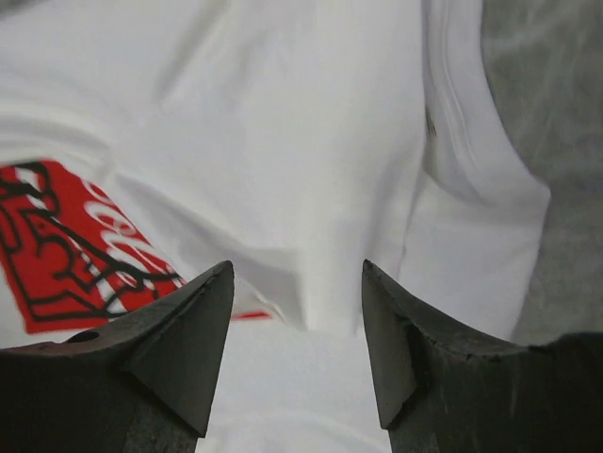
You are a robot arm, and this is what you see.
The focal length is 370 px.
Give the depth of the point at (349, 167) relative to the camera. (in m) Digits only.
0.228

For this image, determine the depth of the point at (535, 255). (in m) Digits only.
0.215

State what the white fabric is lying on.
The white fabric is lying on a dark grey surface.

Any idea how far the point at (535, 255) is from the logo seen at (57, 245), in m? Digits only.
0.345

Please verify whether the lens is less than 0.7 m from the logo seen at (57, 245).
yes

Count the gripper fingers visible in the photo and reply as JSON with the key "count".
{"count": 2}

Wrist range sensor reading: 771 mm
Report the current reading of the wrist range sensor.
The wrist range sensor reads 771 mm.

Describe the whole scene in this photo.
A crumpled white piece of fabric, which looks like a t-shirt, lies on a dark grey surface. A red, black and white printed design shows on the left part of the fabric. Two dark gripper fingers reach in from the bottom of the view.

